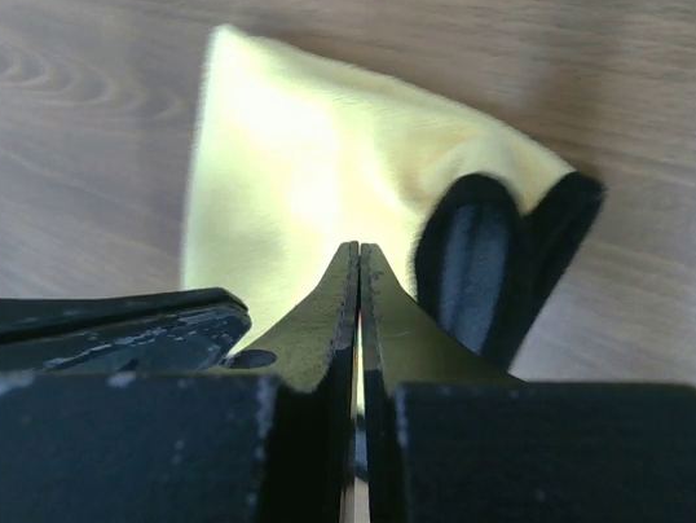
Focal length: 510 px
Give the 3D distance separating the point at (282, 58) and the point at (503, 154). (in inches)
4 in
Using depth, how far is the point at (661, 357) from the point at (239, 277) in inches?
7 in
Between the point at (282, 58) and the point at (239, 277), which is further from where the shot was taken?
the point at (239, 277)
